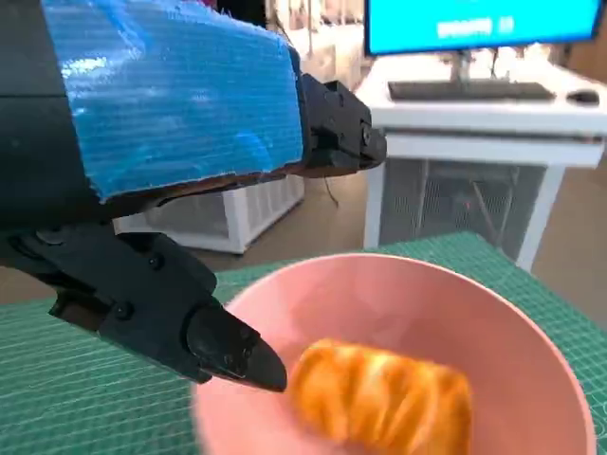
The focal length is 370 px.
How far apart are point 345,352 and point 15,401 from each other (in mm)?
265

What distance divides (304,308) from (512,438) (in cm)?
14.3

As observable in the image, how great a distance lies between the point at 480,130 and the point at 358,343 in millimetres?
811

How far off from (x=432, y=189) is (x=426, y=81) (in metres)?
0.342

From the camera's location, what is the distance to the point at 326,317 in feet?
0.906

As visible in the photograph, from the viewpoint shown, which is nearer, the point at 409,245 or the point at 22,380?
the point at 22,380

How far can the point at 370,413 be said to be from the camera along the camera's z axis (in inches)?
8.28

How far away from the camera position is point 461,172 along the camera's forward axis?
3.863 ft

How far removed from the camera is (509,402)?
0.214m

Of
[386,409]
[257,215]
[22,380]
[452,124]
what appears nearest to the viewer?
[386,409]

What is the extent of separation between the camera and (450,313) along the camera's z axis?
26.0 cm

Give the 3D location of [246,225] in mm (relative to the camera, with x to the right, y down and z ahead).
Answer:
(-241, -20, 1602)

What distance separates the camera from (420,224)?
1.290 m

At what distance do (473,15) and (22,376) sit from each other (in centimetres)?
114.7

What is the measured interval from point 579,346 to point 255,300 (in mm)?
284

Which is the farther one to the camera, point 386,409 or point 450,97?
point 450,97

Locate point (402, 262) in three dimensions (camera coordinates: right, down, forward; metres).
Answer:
(0.074, 0.024, 0.273)

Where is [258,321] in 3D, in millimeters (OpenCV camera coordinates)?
(-28, 59, 240)

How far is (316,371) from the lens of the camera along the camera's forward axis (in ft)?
0.739

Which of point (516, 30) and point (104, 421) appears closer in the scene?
point (104, 421)

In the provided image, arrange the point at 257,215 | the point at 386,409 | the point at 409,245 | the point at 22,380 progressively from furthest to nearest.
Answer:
1. the point at 257,215
2. the point at 409,245
3. the point at 22,380
4. the point at 386,409

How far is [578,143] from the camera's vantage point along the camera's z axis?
87.0cm

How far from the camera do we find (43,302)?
394mm
